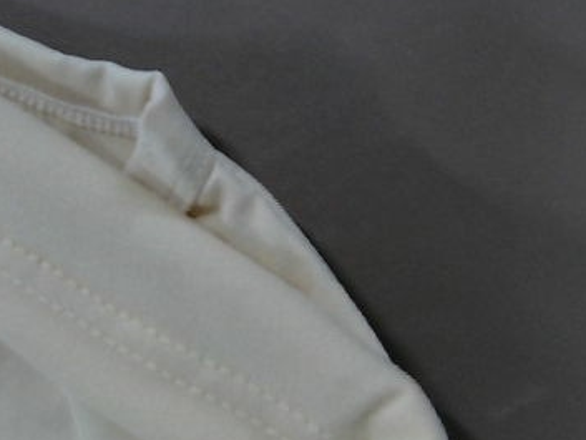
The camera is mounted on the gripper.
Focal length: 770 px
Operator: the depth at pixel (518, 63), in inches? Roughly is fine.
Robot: 7in
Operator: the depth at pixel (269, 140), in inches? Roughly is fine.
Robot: 7in
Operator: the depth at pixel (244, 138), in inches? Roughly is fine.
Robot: 7in
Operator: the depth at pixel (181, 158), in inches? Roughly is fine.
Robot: 7in
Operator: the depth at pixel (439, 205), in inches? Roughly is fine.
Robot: 7in
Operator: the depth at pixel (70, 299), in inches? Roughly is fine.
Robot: 7in
